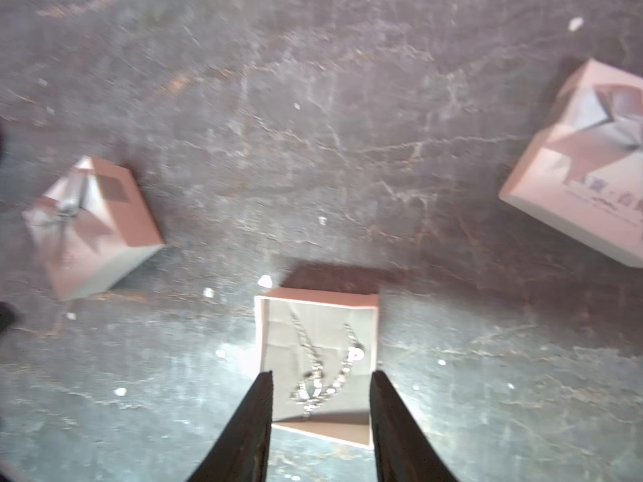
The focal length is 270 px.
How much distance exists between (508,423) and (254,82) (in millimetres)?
270

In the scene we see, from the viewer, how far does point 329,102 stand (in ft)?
0.622

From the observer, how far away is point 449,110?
172 millimetres

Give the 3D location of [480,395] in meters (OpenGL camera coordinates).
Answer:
(0.096, -0.087, -0.166)

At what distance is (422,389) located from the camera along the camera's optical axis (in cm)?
17.4

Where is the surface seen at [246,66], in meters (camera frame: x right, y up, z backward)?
(-0.057, 0.125, -0.204)

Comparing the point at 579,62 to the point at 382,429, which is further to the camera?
the point at 579,62

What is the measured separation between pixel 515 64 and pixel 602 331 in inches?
5.96

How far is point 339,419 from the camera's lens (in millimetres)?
170

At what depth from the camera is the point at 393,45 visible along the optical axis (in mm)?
180

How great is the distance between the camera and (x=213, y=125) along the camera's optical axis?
8.28 inches

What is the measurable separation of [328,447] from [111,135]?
292 mm

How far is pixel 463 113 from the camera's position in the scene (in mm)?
170

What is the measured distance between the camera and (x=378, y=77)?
7.17 inches

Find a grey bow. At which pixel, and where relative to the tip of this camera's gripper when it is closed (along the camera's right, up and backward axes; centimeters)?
(90,225), offset (-16.3, 5.9, -9.3)

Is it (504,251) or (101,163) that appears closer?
(504,251)

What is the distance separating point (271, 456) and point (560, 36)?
31.2 cm

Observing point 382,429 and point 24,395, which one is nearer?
point 382,429

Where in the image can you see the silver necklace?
(320,366)
